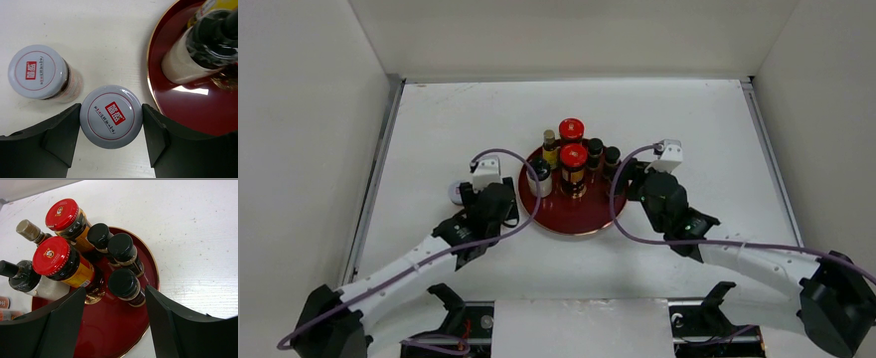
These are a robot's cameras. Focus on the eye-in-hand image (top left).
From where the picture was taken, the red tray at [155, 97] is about 224 millimetres away.
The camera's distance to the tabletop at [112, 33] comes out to 264 millimetres.
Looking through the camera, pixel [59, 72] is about 157 millimetres away.
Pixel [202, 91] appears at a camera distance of 247 millimetres.
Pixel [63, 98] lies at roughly 194 millimetres from the camera.
